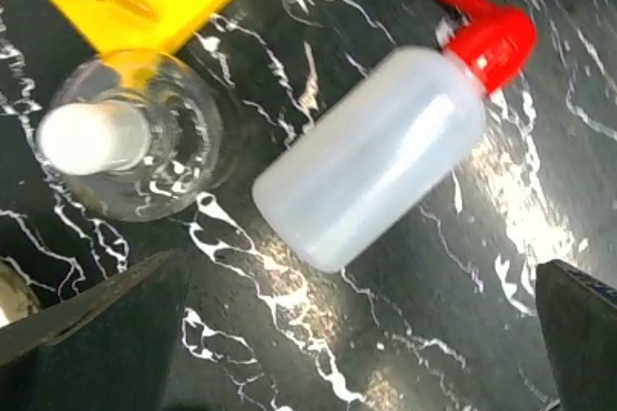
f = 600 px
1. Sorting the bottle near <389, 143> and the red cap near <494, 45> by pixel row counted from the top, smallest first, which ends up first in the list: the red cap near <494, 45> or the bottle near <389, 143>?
the red cap
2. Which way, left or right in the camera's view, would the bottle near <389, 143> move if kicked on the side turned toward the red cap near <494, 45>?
left
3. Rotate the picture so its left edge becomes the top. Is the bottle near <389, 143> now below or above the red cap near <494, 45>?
above
